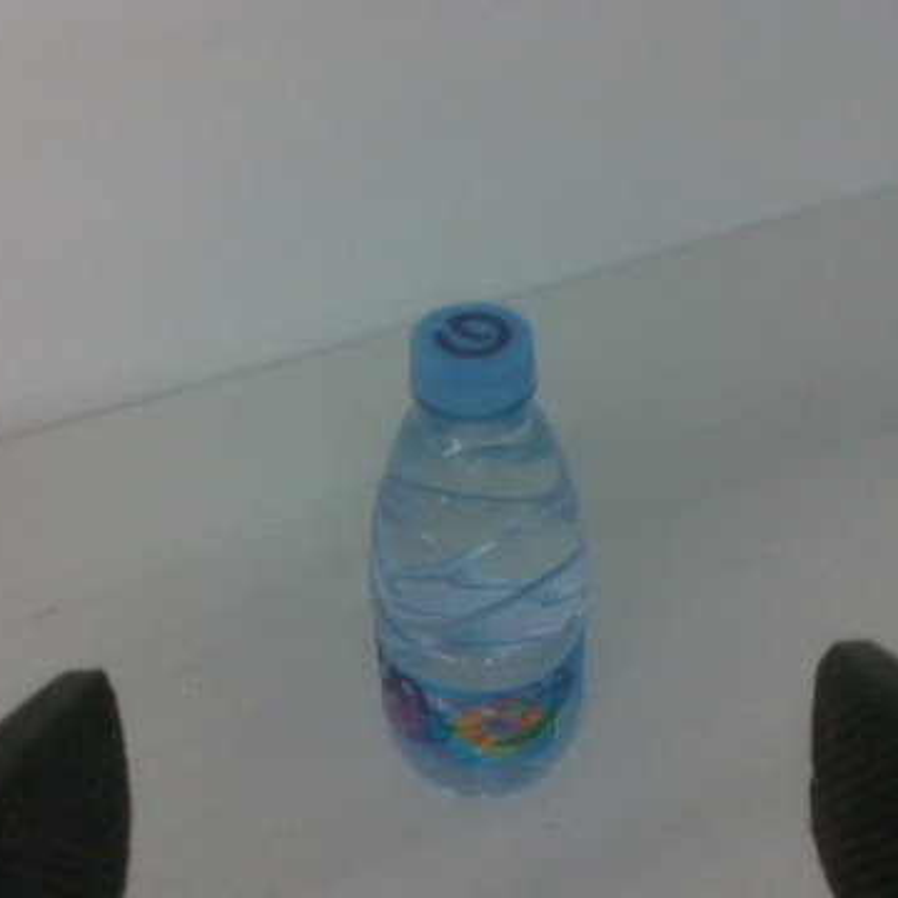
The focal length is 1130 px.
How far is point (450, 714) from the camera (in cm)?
34.3
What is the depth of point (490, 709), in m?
0.339
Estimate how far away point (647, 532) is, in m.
0.490
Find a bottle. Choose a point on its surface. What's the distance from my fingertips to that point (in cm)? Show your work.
Where the fingertips would meet: pixel (478, 744), depth ≈ 11.9 cm
Bottle: pixel (477, 537), depth ≈ 30.2 cm
Forward = object depth - fingertip depth = 30.2 - 11.9 = 18.3 cm
Right of the fingertips ≈ 0.6 cm
Down from the fingertips ≈ -0.8 cm
Straight-line distance = √(forward² + right² + down²) = √(18.3² + 0.6² + (-0.8)²) = 18.3 cm
